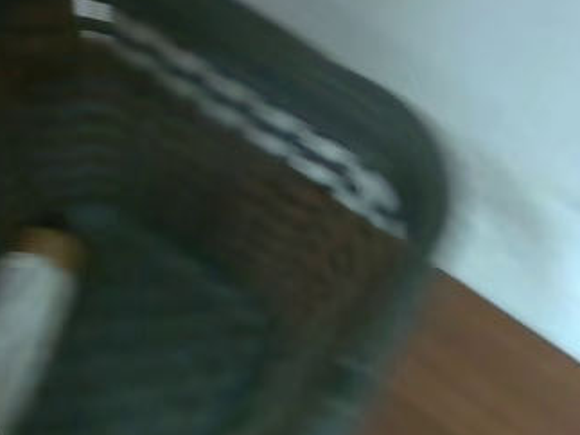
Question: The spot at (87, 239) nearer to the lens than the spot at (413, 205)?
Answer: No

Question: Find how much deeper the spot at (433, 83) is than the spot at (327, 405) in this image. Use millimetres.
Answer: 252

Question: At what distance from the camera does the spot at (361, 169) appear? Use millimetres.
Answer: 347

Question: Estimate depth: the spot at (543, 259). Use millimetres.
Answer: 549

